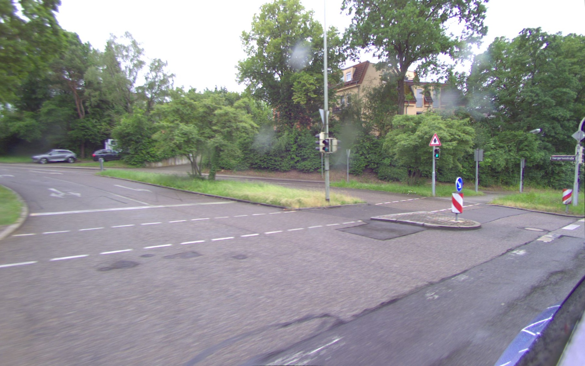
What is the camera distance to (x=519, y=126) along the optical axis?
36.5 m

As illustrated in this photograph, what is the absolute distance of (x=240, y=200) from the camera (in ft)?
45.7

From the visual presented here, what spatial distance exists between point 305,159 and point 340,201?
61.7ft

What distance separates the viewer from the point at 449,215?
10157 mm

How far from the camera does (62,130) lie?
41469 millimetres

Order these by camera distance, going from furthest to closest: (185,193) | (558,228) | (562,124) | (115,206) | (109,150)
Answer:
(109,150), (562,124), (185,193), (115,206), (558,228)

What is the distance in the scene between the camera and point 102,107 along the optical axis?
146ft

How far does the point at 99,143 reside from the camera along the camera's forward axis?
146 ft

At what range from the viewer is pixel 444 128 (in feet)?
59.6

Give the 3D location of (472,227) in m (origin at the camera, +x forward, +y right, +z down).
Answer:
(8.62, 5.25, 1.30)

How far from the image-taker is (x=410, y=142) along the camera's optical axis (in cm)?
1926

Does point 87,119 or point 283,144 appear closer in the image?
point 283,144

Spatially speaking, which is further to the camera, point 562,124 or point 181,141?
point 562,124

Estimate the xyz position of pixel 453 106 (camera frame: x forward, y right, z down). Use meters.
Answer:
(34.11, 18.64, -7.91)

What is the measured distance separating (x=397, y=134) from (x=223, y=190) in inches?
497

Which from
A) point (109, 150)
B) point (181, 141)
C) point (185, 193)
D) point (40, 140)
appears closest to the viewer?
point (185, 193)

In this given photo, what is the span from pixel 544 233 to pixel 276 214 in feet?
25.3

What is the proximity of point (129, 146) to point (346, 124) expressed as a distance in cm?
2642

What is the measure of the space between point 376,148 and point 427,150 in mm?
12202

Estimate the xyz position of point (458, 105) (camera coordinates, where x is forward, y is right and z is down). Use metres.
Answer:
(33.80, 19.00, -7.90)

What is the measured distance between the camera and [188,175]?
20.9 m

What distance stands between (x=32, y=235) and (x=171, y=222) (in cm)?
296

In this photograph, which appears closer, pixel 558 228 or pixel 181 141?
pixel 558 228
